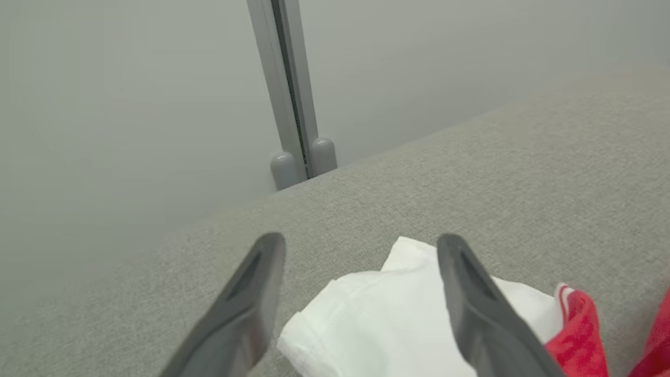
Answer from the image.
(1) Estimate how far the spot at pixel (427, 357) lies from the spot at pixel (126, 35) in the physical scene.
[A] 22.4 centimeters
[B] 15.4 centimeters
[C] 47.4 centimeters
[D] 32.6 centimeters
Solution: [C] 47.4 centimeters
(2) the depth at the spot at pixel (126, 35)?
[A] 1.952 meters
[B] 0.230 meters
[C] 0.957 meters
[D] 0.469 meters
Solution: [D] 0.469 meters
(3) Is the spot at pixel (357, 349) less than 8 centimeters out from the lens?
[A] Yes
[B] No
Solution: [B] No
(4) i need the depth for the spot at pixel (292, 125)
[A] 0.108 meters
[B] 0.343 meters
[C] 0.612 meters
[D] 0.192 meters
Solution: [C] 0.612 meters
